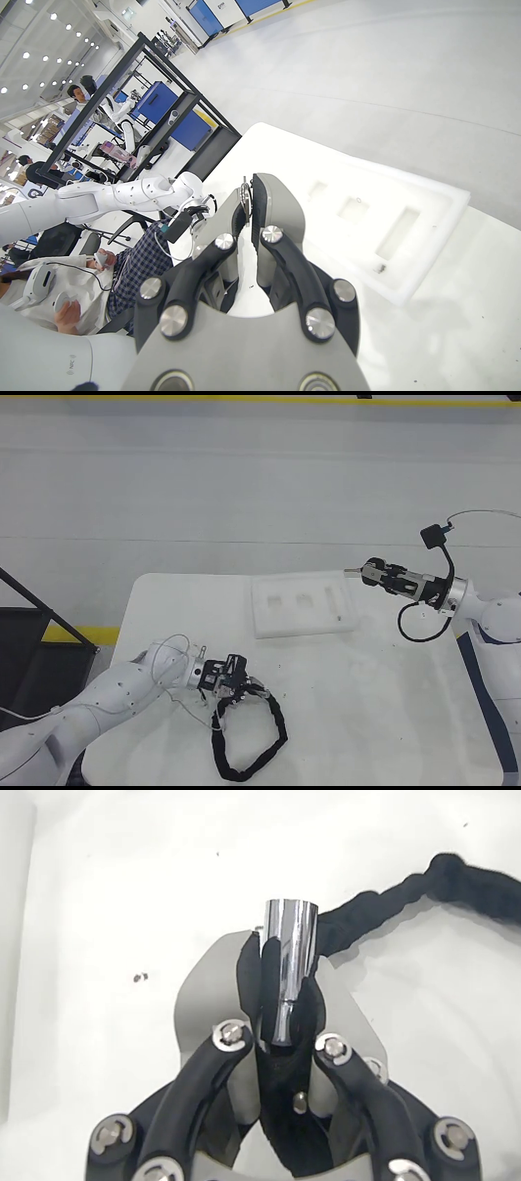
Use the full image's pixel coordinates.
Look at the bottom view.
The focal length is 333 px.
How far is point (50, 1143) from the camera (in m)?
0.161
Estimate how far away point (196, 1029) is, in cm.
9.9
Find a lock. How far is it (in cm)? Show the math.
Position in the image: (293, 933)
Opposite edges: (280, 1045), (292, 899)
Size in the image = √((292 − 280)² + (1045 − 899)²) = 146 px
Physical size ≈ 5.3 cm
Distance = focal length × physical size / size in the image = 333 × 5.3 / 146 = 12.1 cm
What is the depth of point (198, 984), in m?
0.102
